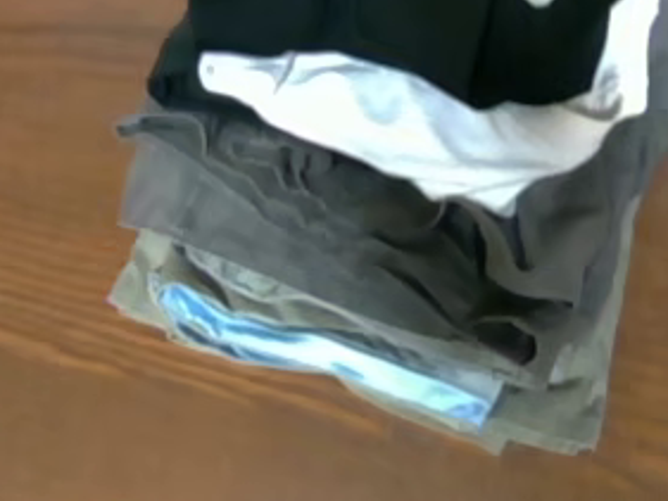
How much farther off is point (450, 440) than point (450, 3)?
7.0 cm.
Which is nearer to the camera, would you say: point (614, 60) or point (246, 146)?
Point (614, 60).
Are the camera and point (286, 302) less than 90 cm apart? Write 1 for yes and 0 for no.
1
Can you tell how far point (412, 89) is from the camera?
37.1 cm.
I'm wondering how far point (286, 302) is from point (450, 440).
11.8 cm.
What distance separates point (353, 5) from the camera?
35.9 cm.
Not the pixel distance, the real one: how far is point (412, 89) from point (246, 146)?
9.7 cm.
